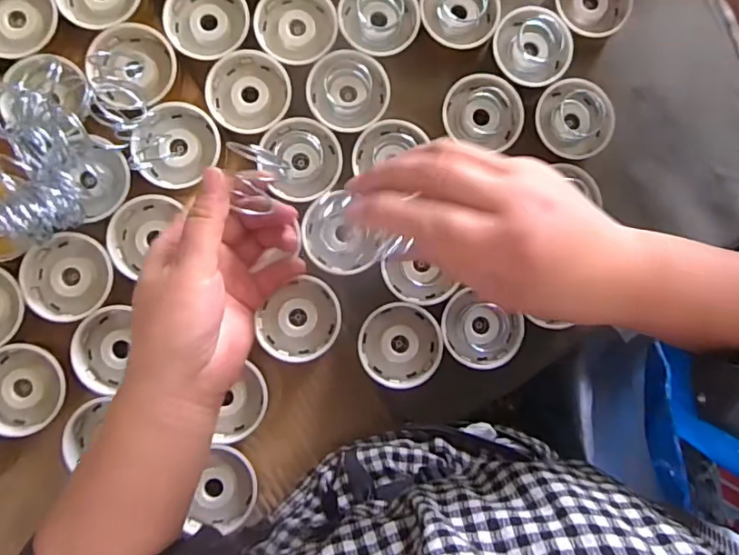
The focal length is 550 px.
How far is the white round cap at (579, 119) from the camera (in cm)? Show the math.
Edge pixels: (574, 77), (574, 160)
True size: about 7.1 cm
Size in the image = 160 - 77 = 83 px
Depth = focal length * true size / size in the image = 550 * 7.1 / 83 = 47.0 cm
